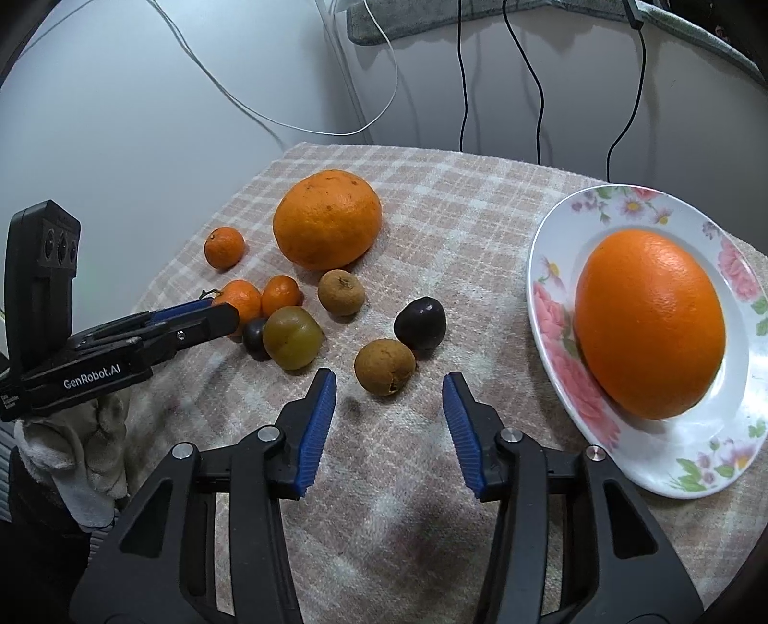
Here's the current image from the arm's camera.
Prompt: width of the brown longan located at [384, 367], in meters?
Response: Approx. 0.025 m

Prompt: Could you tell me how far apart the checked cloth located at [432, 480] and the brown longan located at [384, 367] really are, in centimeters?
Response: Approx. 5.4 cm

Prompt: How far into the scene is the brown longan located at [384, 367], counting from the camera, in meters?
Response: Approx. 0.125 m

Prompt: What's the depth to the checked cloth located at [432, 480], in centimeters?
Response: Approx. 10.7 cm

